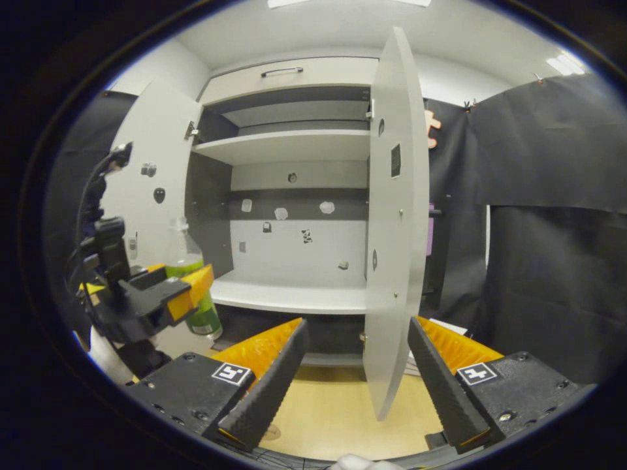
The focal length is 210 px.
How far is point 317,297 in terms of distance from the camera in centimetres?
53.4

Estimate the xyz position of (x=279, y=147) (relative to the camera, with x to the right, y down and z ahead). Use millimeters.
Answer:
(-105, -271, 533)

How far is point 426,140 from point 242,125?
0.722 meters

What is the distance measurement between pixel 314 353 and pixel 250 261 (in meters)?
0.424

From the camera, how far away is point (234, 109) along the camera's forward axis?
0.496 meters

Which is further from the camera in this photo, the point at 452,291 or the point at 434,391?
the point at 452,291

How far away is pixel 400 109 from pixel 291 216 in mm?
570

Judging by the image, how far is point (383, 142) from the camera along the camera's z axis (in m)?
0.272

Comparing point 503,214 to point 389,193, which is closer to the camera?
point 389,193

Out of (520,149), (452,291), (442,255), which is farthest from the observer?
(452,291)

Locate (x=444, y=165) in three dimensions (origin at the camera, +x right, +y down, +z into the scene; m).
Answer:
(0.627, -0.404, 0.834)

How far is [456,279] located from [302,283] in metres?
0.819

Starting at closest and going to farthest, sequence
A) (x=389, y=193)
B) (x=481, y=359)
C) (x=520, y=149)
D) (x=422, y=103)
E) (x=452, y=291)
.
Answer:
(x=481, y=359) < (x=422, y=103) < (x=389, y=193) < (x=520, y=149) < (x=452, y=291)

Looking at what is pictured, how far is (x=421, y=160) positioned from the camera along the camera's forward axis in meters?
0.154

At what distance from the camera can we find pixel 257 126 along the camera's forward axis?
670 millimetres

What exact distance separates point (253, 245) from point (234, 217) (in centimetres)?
13.6

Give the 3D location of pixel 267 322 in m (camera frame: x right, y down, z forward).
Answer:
(-0.178, 0.349, 0.680)

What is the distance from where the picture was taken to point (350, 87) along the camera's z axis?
0.394 m

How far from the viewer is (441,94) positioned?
30.93 inches

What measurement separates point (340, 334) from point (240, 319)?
368 millimetres

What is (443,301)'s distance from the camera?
91.1cm

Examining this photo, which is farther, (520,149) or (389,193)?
(520,149)

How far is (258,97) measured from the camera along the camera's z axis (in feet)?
1.451
